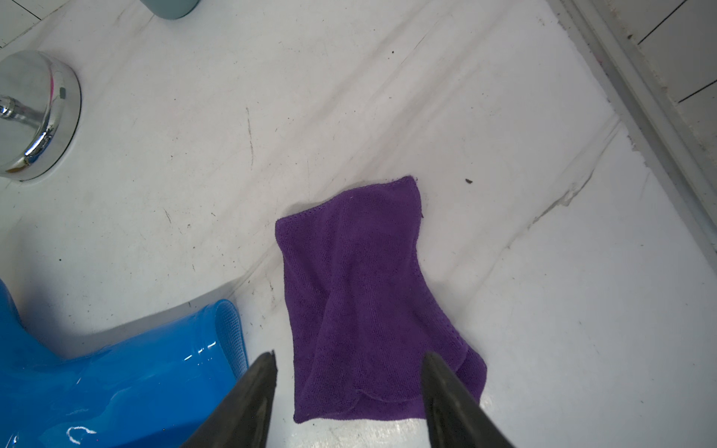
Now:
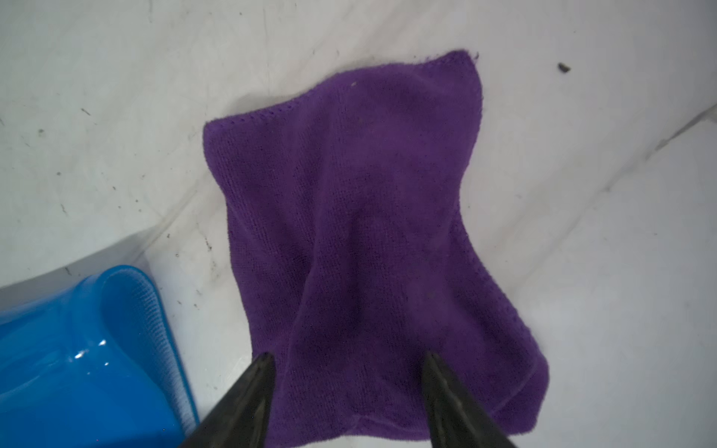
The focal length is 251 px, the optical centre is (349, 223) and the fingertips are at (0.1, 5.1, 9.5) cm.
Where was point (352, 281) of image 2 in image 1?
[351, 303]
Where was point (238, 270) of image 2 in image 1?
[288, 300]
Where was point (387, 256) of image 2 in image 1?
[369, 287]
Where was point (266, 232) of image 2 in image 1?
[305, 276]
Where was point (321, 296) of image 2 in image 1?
[334, 313]
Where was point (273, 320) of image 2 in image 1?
[307, 331]
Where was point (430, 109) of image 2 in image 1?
[390, 208]
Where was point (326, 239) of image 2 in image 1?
[337, 279]
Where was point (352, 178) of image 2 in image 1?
[349, 245]
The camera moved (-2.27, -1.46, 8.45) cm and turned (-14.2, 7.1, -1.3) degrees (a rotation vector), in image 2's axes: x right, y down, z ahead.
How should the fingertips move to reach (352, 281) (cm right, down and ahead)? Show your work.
In image 1: (351, 303)
Lens distortion: small, but non-square pixels can throw off triangulation
Depth ≈ 10.0 cm
Right of the camera = (x − centre x) × depth / focal length = (352 − 349) × 10.0 / 251 = 0.1 cm
Down from the camera = (y − centre y) × depth / focal length = (281 − 223) × 10.0 / 251 = 2.3 cm
Offset = (right, down, depth) − fingertips = (0.1, 2.3, 10.0) − (0.1, 5.1, 9.5) = (0.0, -2.8, 0.5) cm
If I closed now, would that point be between the fingertips? no
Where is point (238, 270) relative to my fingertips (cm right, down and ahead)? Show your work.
In image 1: (288, 300)
Lens distortion: small, but non-square pixels can throw off triangulation
Depth ≈ 11.7 cm
Right of the camera = (x − centre x) × depth / focal length = (238 − 349) × 11.7 / 251 = -5.2 cm
Down from the camera = (y − centre y) × depth / focal length = (270 − 223) × 11.7 / 251 = 2.2 cm
Offset = (right, down, depth) − fingertips = (-5.2, 2.2, 11.7) − (0.1, 5.1, 9.5) = (-5.3, -2.9, 2.2) cm
If I closed now, would that point be between the fingertips? no
